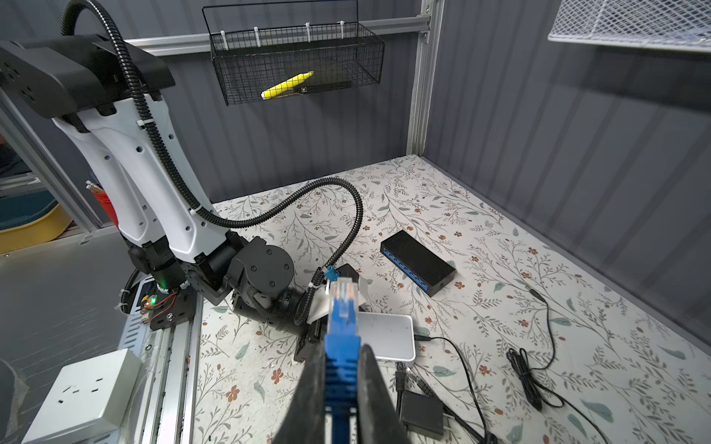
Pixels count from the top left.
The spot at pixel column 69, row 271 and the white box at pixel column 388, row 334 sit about seventy-one centimetres from each other.
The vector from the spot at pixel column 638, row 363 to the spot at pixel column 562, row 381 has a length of twelve centimetres.
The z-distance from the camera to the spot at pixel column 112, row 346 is forty-two centimetres.
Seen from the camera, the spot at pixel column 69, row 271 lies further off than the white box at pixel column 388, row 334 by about seventeen centimetres.
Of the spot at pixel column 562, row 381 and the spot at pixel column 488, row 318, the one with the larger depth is the spot at pixel column 488, row 318.
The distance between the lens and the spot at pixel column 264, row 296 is twenty-nine centimetres.
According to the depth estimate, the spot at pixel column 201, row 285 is thirty-four centimetres from the camera.
